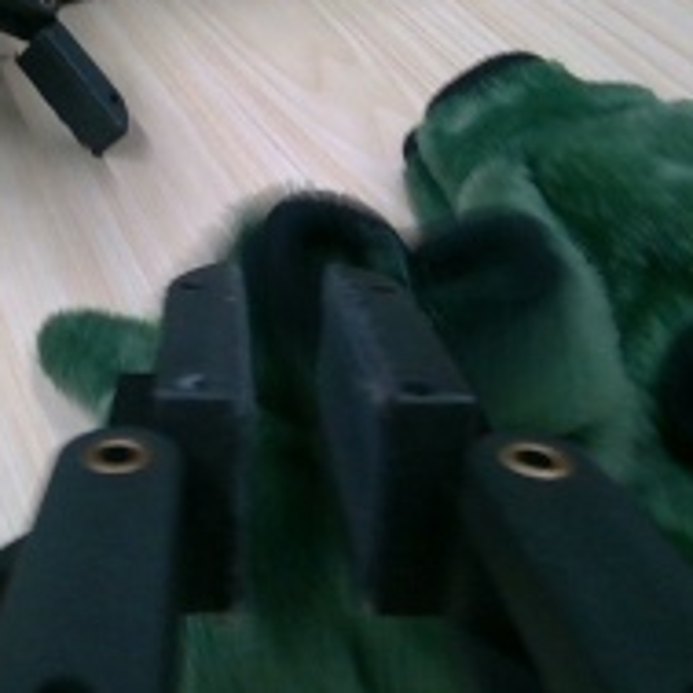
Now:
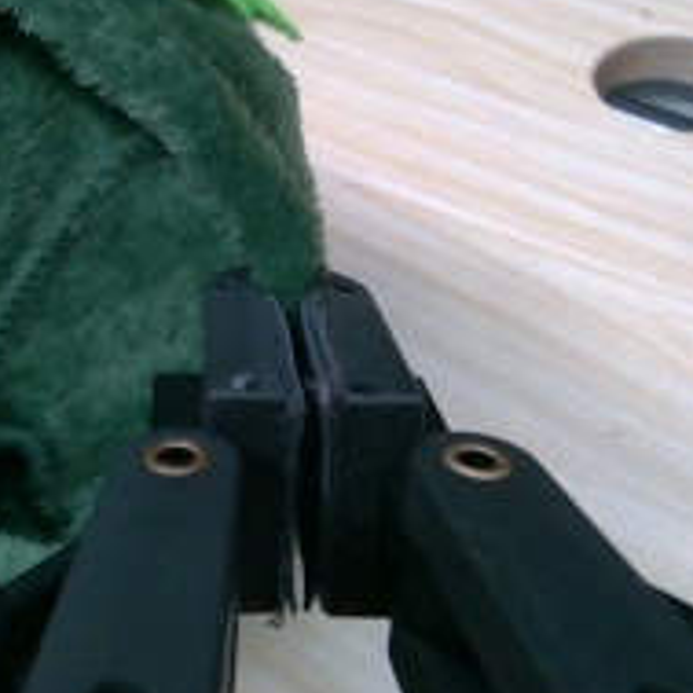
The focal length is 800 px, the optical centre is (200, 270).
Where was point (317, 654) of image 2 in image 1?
out of view
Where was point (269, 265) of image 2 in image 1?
moved
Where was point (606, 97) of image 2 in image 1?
out of view
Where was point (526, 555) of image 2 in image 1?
on the gripper
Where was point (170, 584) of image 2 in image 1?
on the gripper
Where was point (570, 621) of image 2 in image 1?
on the gripper
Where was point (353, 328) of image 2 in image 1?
on the gripper
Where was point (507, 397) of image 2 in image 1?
out of view
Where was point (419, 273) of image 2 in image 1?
out of view
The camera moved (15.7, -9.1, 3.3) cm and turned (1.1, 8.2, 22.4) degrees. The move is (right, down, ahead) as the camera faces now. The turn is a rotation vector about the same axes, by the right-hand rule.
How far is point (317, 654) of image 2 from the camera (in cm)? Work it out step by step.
Match in image 1: out of view, so can't triangulate
Estimated depth ≈ 16.6 cm
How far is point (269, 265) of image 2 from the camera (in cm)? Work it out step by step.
Match in image 1: it moved, so can't triangulate
Estimated depth ≈ 10.2 cm
